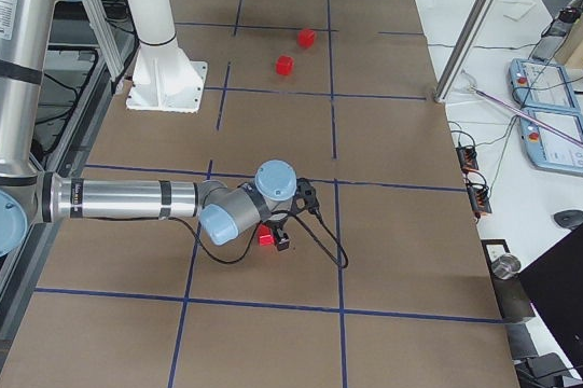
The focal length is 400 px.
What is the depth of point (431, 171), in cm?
126.6
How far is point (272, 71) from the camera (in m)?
1.546
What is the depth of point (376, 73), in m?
1.536
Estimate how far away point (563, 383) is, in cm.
98.7
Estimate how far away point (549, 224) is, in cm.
126.7
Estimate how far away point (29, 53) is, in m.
0.553
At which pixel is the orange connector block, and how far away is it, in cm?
(467, 153), 138.7 cm
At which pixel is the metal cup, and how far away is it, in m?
(505, 266), 1.087 m
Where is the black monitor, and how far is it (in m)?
(567, 286), 0.857 m
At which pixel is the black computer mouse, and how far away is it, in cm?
(570, 219), 125.8 cm
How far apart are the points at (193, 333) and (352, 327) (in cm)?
39.3
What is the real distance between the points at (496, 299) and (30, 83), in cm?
113.5
